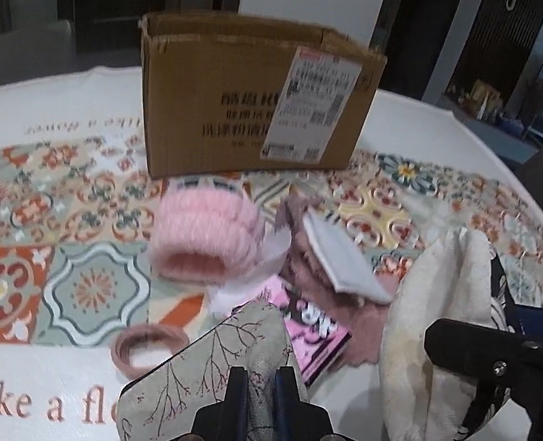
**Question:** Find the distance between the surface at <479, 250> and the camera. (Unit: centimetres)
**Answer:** The surface at <479, 250> sits about 12.8 centimetres away.

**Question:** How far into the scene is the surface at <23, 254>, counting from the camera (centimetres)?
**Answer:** Depth: 24.8 centimetres.

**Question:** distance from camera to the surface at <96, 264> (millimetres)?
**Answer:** I'd estimate 255 millimetres.

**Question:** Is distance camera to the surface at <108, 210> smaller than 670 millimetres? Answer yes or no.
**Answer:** Yes

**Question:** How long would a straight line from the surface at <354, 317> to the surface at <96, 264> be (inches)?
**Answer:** Best guess: 8.2 inches.

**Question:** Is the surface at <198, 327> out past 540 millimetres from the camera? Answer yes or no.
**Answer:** No

